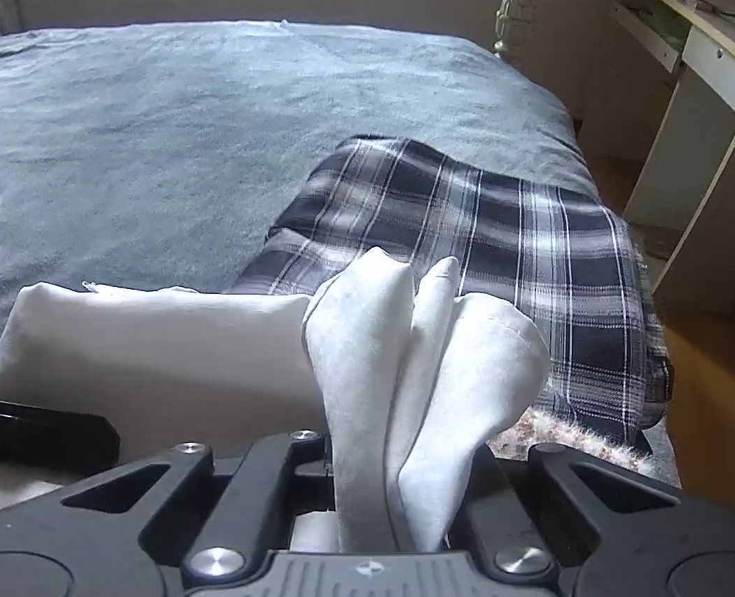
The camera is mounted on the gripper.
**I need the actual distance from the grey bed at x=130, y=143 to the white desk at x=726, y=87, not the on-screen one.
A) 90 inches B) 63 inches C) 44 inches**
C) 44 inches

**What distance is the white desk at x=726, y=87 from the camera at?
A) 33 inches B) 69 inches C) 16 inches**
A) 33 inches

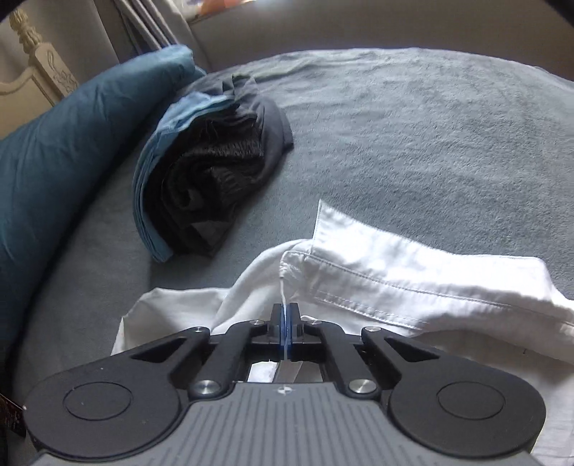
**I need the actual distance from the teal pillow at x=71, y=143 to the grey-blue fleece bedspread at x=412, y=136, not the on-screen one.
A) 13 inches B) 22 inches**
B) 22 inches

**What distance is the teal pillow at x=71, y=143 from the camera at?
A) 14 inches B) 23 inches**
A) 14 inches

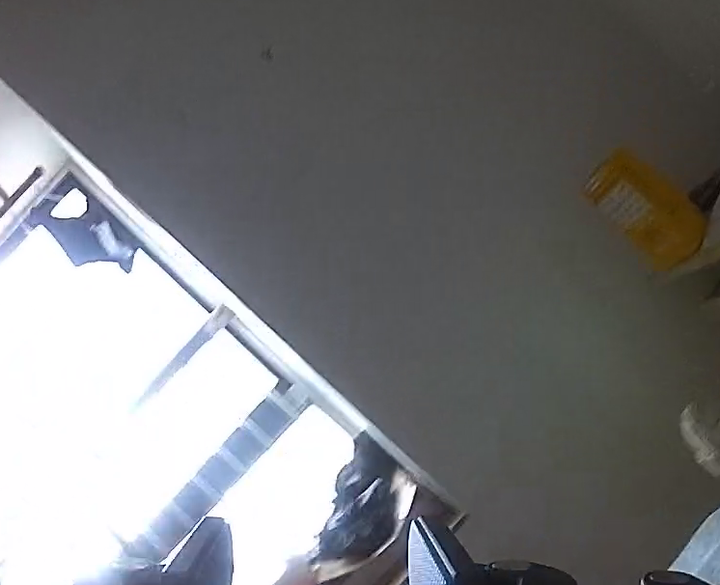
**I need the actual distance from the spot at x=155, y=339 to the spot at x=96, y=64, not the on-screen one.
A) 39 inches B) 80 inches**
A) 39 inches

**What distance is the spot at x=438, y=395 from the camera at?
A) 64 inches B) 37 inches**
A) 64 inches

